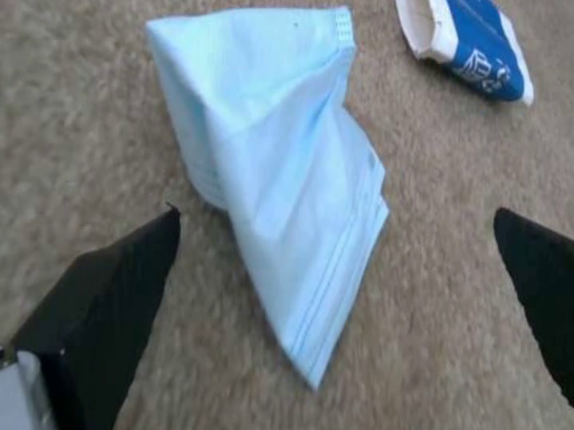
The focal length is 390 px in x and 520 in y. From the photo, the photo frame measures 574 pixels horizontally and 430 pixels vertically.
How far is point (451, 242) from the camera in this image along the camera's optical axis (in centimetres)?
20.7

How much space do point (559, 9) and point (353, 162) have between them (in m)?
0.571

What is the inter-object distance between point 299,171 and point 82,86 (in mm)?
74

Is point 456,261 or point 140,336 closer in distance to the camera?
point 140,336

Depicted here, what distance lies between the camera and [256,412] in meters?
0.123

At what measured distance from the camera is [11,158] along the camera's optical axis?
0.368 ft

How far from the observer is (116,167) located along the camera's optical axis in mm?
126

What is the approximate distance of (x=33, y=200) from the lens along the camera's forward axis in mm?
111

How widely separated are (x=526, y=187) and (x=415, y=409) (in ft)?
0.628

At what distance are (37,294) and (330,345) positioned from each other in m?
0.090

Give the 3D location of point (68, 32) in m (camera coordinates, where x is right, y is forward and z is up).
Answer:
(-0.074, 0.134, 0.046)

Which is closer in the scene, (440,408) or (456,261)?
(440,408)

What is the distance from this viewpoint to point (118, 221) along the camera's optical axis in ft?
0.397

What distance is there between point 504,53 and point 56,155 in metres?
0.289

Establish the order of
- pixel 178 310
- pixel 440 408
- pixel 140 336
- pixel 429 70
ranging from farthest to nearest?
pixel 429 70, pixel 440 408, pixel 178 310, pixel 140 336

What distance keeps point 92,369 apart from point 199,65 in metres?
0.067

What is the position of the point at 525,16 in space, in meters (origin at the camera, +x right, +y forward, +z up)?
(0.277, 0.435, 0.173)

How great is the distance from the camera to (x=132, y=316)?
9.5 centimetres

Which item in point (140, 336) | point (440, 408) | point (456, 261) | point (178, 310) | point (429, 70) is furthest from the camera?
point (429, 70)

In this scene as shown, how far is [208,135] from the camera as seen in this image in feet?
0.378

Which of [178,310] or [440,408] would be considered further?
[440,408]

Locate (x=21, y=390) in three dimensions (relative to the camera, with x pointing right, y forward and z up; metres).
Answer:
(-0.044, 0.065, -0.022)

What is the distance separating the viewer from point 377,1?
0.256 meters
